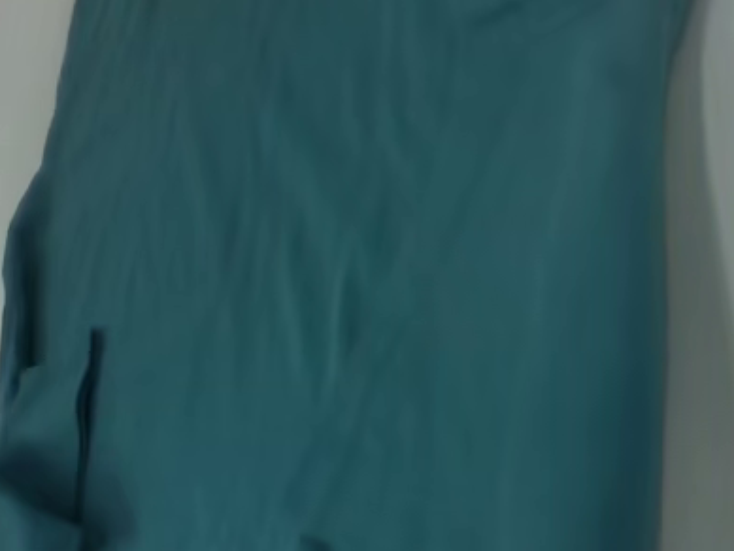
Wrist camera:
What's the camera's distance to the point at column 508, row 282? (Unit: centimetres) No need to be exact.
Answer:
32 cm.
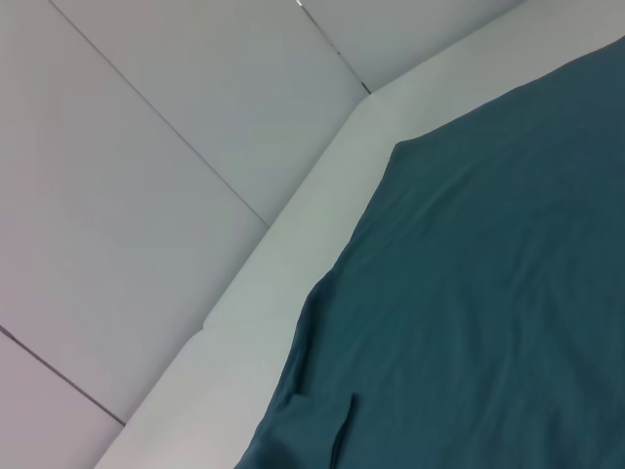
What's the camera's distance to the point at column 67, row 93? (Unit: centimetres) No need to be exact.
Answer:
83 cm.
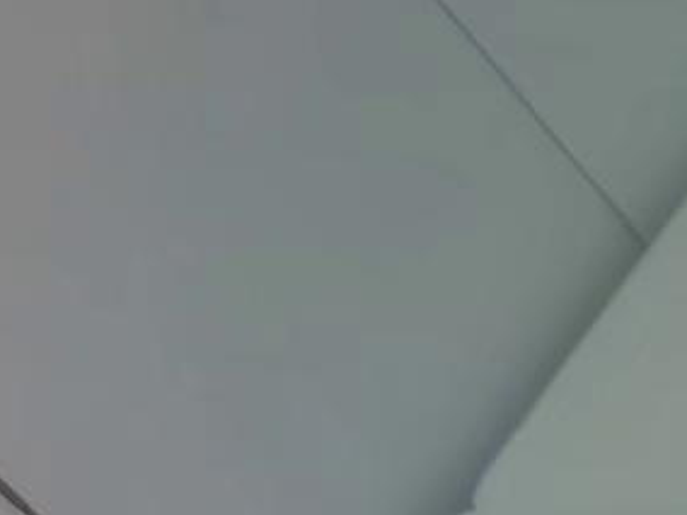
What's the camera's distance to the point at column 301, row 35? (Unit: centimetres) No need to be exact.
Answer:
85 cm.
